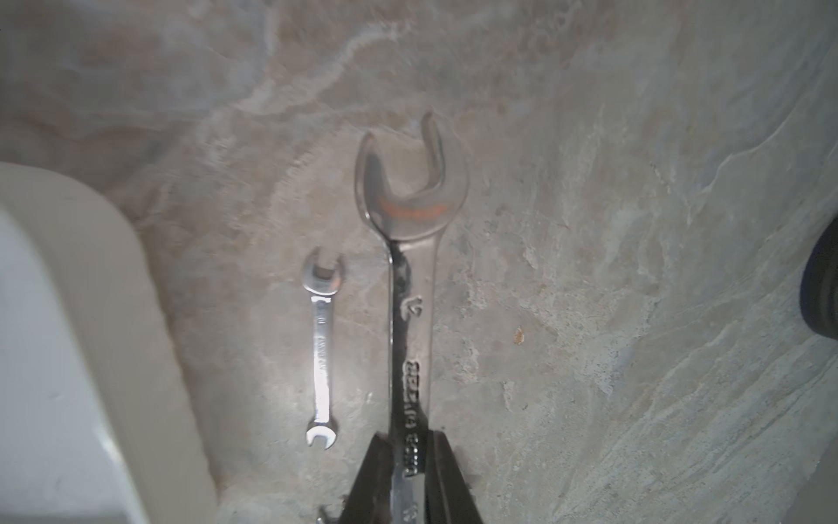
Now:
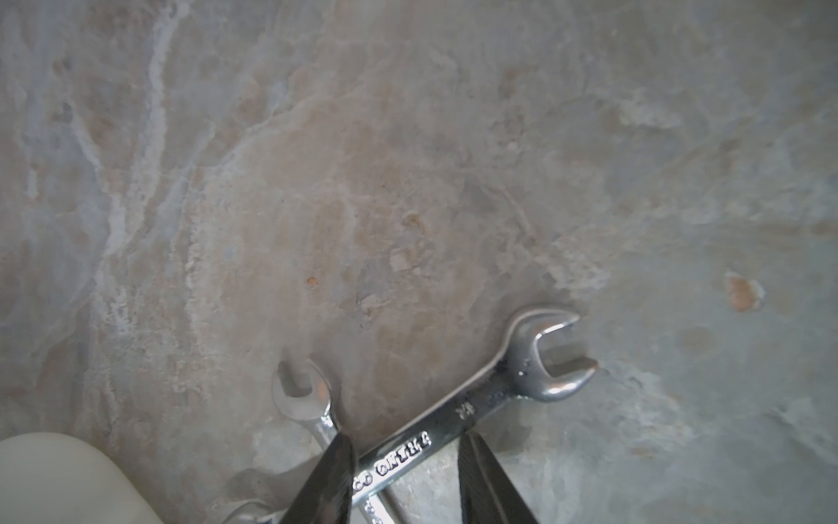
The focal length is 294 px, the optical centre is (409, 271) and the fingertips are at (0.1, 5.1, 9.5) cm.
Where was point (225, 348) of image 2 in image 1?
[288, 223]
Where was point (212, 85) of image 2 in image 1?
[381, 86]
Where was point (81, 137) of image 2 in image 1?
[270, 24]
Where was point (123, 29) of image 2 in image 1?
[350, 2]
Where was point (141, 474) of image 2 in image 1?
[155, 261]
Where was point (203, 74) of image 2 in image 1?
[380, 76]
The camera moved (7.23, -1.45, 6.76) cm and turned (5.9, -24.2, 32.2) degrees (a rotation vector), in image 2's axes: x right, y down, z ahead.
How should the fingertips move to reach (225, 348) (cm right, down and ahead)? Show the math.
Match in image 1: (288, 223)
Lens distortion: small
With the camera's turn undone = (288, 223) rotated by (-5.9, 24.2, -32.2) degrees = (415, 288)
Parallax in x = 415 - 225 = 190 px
Pixels from centre = 415 - 409 = 6 px
Depth = (focal length * move right - pixels from centre * move ahead) / parallax = (294 * 7.23 - 6 * 6.76) / 190 = (2125.62 - 40.56) / 190 = 2085.06 / 190 = 11.0 cm
Right of the camera ≈ -6.9 cm
Down from the camera ≈ 2.7 cm
Offset = (right, down, depth) - fingertips = (-6.9, 2.7, 11.0) - (0.1, 5.1, 9.5) = (-7.0, -2.4, 1.5) cm
Would closing now pinch that exact spot? no
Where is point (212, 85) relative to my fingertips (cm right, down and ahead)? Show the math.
Match in image 1: (381, 86)
Lens distortion: small
With the camera's turn undone = (381, 86) rotated by (-5.9, 24.2, -32.2) degrees = (418, 135)
Parallax in x = 418 - 212 = 206 px
Pixels from centre = 418 - 409 = 9 px
Depth = (focal length * move right - pixels from centre * move ahead) / parallax = (294 * 7.23 - 9 * 6.76) / 206 = (2125.62 - 60.84) / 206 = 2064.78 / 206 = 10.0 cm
Right of the camera ≈ -6.7 cm
Down from the camera ≈ -5.9 cm
Offset = (right, down, depth) - fingertips = (-6.7, -5.9, 10.0) - (0.1, 5.1, 9.5) = (-6.8, -11.0, 0.5) cm
Would closing now pinch that exact spot? no
